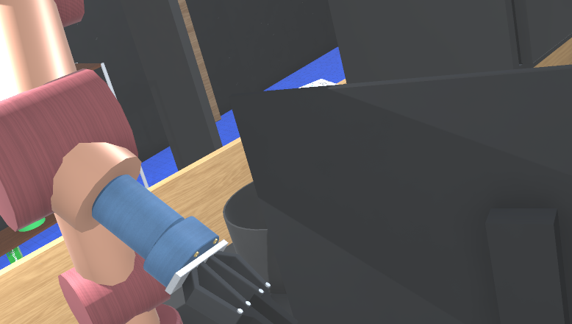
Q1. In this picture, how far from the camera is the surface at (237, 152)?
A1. 141.5 cm.

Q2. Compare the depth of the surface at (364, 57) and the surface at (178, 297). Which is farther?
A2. The surface at (178, 297).

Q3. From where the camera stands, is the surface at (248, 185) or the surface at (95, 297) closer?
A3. The surface at (95, 297).

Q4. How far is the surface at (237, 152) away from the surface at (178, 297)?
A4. 35.7 cm.

